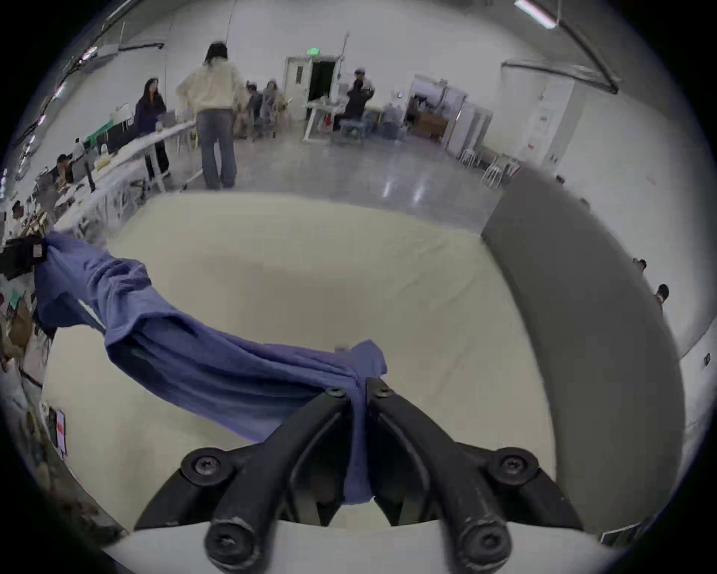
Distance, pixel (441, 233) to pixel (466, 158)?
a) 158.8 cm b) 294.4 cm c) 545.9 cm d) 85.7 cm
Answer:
c)
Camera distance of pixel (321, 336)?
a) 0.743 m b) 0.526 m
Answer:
b)
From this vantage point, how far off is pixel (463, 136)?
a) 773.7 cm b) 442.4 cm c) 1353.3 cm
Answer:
b)
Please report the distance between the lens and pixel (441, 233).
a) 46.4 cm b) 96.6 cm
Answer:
b)
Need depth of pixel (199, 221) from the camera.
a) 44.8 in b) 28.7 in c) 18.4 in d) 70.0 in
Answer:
b)
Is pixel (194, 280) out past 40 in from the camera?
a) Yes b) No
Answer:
b)
